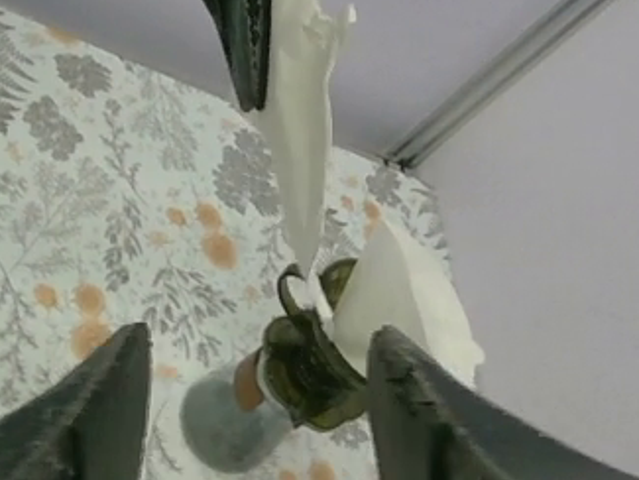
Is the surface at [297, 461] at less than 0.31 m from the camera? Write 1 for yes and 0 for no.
0
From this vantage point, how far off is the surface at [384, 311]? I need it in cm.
About 50.6 cm.
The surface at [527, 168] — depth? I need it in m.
About 0.939 m.
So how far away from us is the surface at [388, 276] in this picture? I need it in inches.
About 20.2 in.
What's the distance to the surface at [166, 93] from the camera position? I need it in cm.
About 84.0 cm.
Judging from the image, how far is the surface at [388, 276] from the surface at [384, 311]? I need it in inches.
About 0.9 in.
